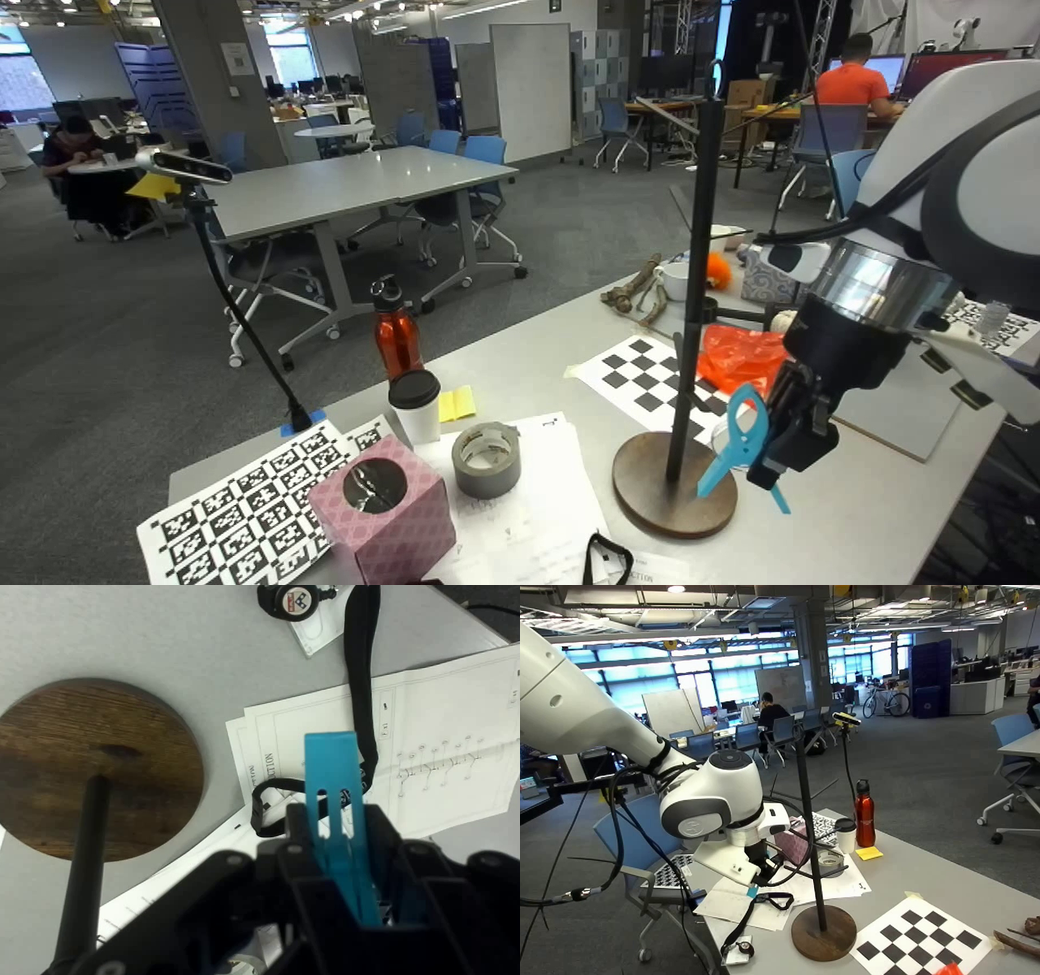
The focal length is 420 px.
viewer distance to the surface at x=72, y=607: 27.1 cm
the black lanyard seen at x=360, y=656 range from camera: 32.2 cm
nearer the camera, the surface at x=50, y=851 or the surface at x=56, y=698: the surface at x=56, y=698
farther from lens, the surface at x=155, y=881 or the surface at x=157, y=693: the surface at x=155, y=881
